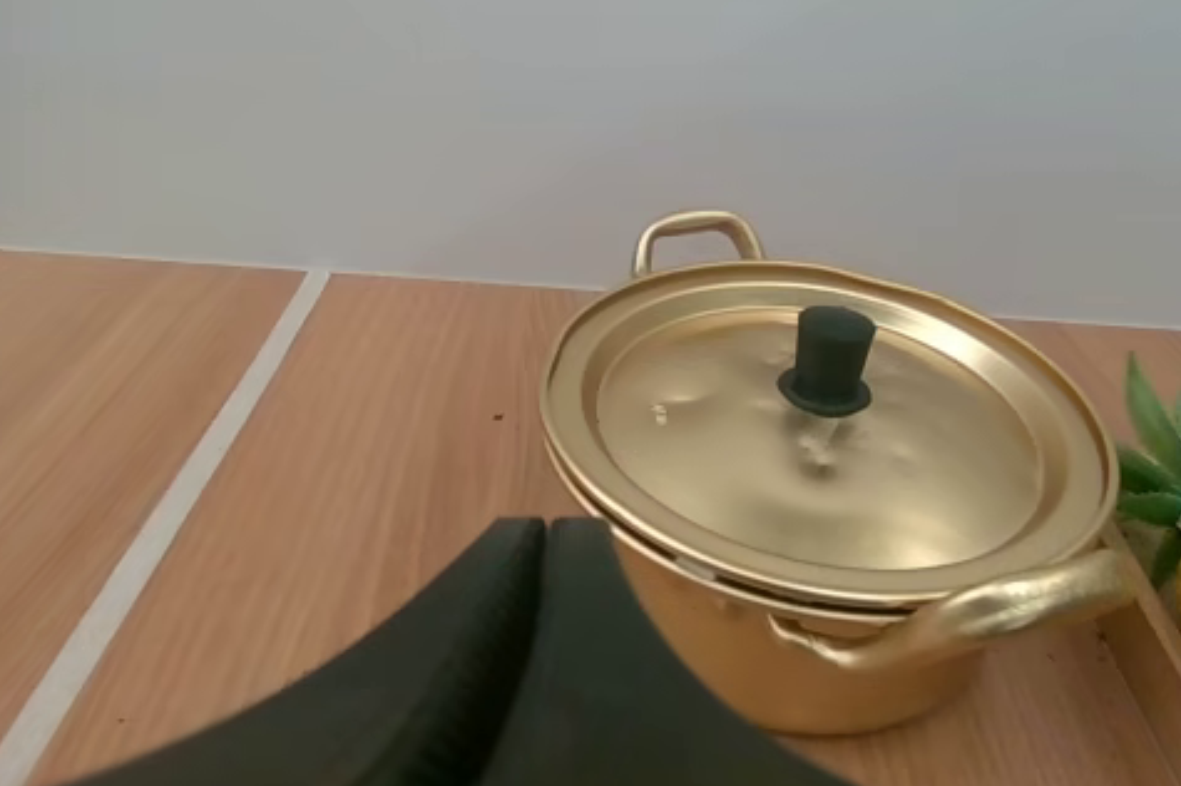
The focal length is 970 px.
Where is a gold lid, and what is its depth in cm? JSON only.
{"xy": [973, 473], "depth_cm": 26.8}
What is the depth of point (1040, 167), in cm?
47.0
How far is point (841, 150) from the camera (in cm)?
46.5
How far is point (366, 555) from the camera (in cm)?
32.4
